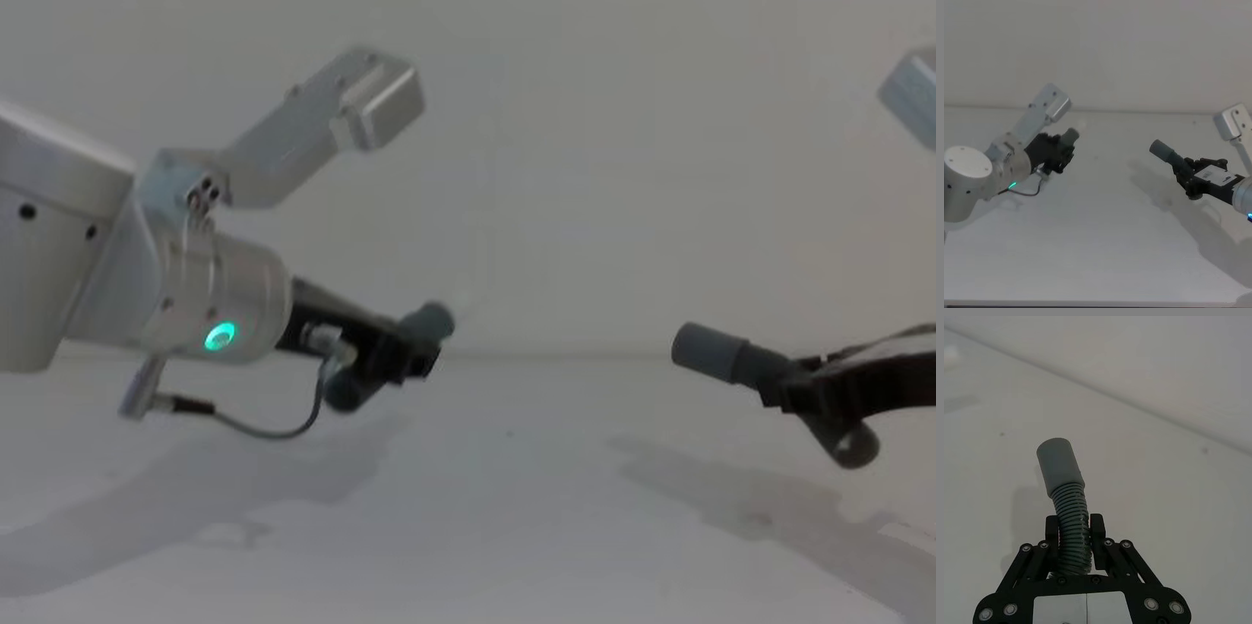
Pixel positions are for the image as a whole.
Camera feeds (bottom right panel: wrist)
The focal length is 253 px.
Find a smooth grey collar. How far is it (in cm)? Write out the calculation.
Position in the image: (1059, 465)
Edges: (1041, 470), (1076, 461)
Apparent span = √((1076 − 1041)² + (470 − 461)²) = 36 px
Actual span ≈ 2.6 cm
Distance = focal length × actual span ÷ apparent span = 253 × 2.6 ÷ 36 = 18.3 cm
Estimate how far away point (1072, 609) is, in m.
0.101
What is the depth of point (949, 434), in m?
0.320
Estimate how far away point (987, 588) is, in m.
0.226
